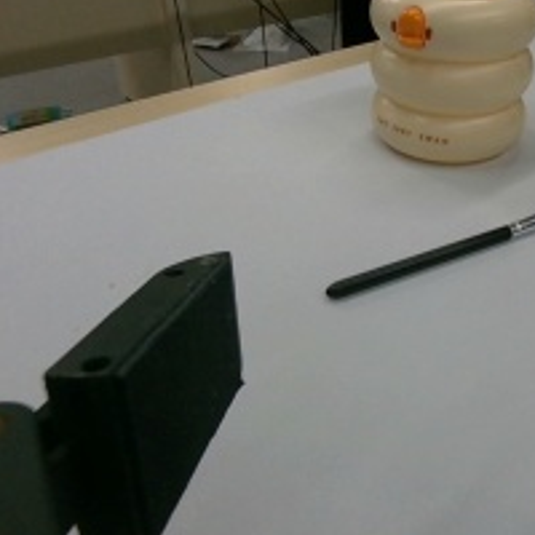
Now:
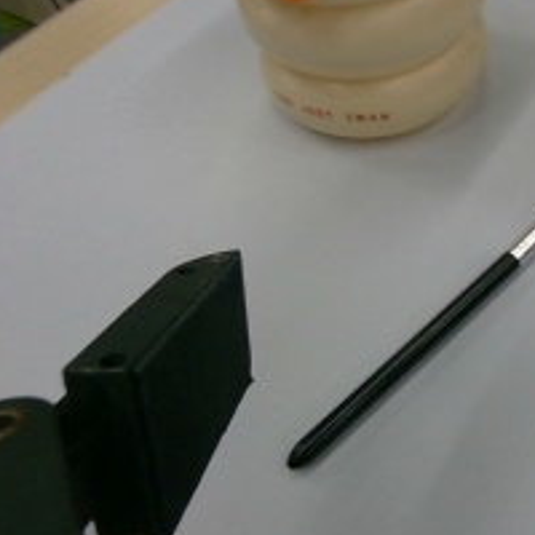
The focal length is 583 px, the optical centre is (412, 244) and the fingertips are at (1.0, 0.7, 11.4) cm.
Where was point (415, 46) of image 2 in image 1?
[476, 98]
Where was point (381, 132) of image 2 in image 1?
[440, 157]
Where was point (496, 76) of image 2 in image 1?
[526, 151]
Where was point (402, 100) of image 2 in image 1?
[459, 136]
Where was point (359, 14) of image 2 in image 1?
[445, 69]
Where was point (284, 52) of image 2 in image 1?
[391, 87]
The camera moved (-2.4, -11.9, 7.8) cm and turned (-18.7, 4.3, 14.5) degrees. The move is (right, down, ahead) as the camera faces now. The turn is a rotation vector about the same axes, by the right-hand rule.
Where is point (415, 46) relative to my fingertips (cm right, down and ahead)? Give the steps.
Same point in image 1: (476, 98)
Lens distortion: small
Corrected for the turn = (476, 98) rotated by (18.7, -4.3, -14.5) degrees = (368, -136)
Disparity in y = -136 − 46 = -182 px
Pixels from centre = -136 − 244 = -380 px
Depth = (focal length × move down − pixels from centre × move ahead) / disparity = (583 × (-11.9) − (-380) × 7.8) / (-182) = (-6937.7 − (-2964)) / (-182) = -3973.7 / (-182) = 21.8 cm
Right of the camera = (x − centre x) × depth / focal length = (415 − 412) × 21.8 / 583 = 0.1 cm
Down from the camera = (y − centre y) × depth / focal length = (46 − 244) × 21.8 / 583 = -7.4 cm
Offset = (right, down, depth) − fingertips = (0.1, -7.4, 21.8) − (1.0, 0.7, 11.4) = (-0.9, -8.1, 10.4) cm
Between the fingers? no
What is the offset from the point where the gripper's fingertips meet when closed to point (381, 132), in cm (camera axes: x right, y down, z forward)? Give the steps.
Same point in image 1: (440, 157)
Lens distortion: small
Corrected for the turn = (440, 157) rotated by (18.7, -4.3, -14.5) degrees = (346, -53)
Disparity in y = -53 − 132 = -185 px
Pixels from centre = -53 − 244 = -297 px
Depth = (focal length × move down − pixels from centre × move ahead) / disparity = (583 × (-11.9) − (-297) × 7.8) / (-185) = (-6937.7 − (-2316.6)) / (-185) = -4621.1 / (-185) = 25.0 cm
Right of the camera = (x − centre x) × depth / focal length = (381 − 412) × 25.0 / 583 = -1.3 cm
Down from the camera = (y − centre y) × depth / focal length = (132 − 244) × 25.0 / 583 = -4.8 cm
Offset = (right, down, depth) − fingertips = (-1.3, -4.8, 25.0) − (1.0, 0.7, 11.4) = (-2.3, -5.5, 13.6) cm
Between the fingers? no
